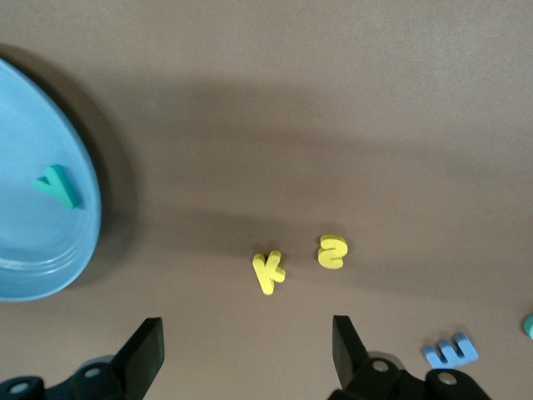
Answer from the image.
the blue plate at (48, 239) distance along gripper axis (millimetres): 97
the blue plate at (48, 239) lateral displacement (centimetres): left 17
